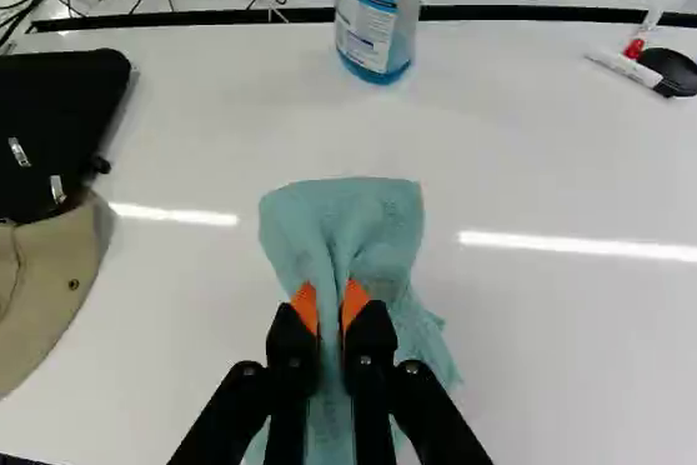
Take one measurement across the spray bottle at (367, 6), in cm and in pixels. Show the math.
Real size ≈ 10.1 cm
Edges: (334, 6), (420, 6)
Size in pixels = 420 - 334 = 86 px
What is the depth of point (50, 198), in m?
0.34
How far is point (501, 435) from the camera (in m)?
0.25
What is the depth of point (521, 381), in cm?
26.1
